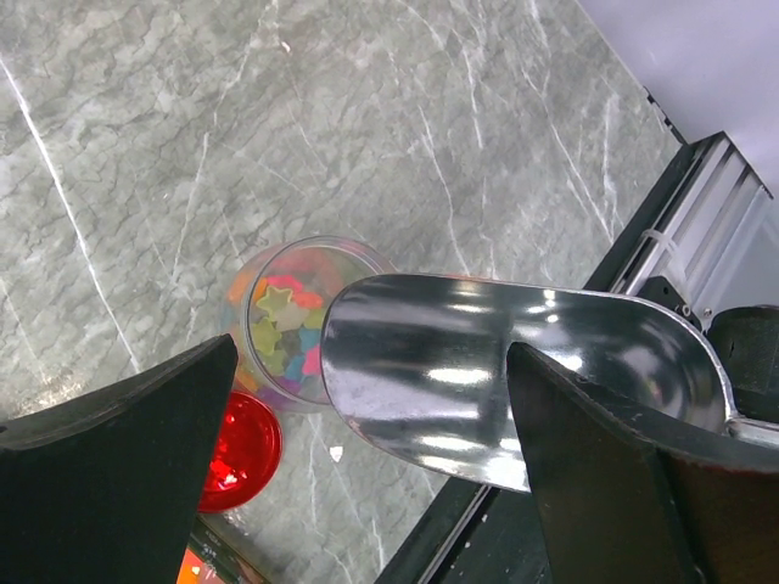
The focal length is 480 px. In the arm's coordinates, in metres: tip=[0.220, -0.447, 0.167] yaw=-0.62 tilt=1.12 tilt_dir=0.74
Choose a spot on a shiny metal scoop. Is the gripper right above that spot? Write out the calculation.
Shiny metal scoop: pixel (415, 346)
Where the gripper would land: (363, 352)
Offset right in the image ~ 0.014 m
Offset up in the image ~ 0.001 m
Image right, in the arm's axes = (cos(yaw), sin(yaw)) = (cos(-0.62), sin(-0.62)) = (0.814, -0.581)
Image up, in the arm's axes = (-sin(yaw), cos(yaw)) = (0.581, 0.814)
Move = offset right * image right + offset up * image up = 0.014 * (0.814, -0.581) + 0.001 * (0.581, 0.814) = (0.012, -0.007) m
New position = tip + move = (0.220, -0.447) + (0.012, -0.007) = (0.232, -0.454) m
Distance to move = sqrt(0.012**2 + (-0.007)**2) = 0.014 m
Lined up (within 0.02 m)? 0.014 < 0.02, so yes
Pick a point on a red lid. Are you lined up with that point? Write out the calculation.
Red lid: pixel (247, 455)
Where the gripper would land: (363, 352)
Offset right in the image ~ -0.015 m
Offset up in the image ~ -0.049 m
Image right, in the arm's axes = (cos(yaw), sin(yaw)) = (cos(-0.62), sin(-0.62)) = (0.814, -0.581)
Image up, in the arm's axes = (-sin(yaw), cos(yaw)) = (0.581, 0.814)
Move = offset right * image right + offset up * image up = -0.015 * (0.814, -0.581) + (-0.049) * (0.581, 0.814) = (-0.041, -0.031) m
New position = tip + move = (0.220, -0.447) + (-0.041, -0.031) = (0.179, -0.478) m
Distance to move = sqrt((-0.041)**2 + (-0.031)**2) = 0.051 m
Lined up (within 0.02 m)? 0.051 >= 0.02, so no
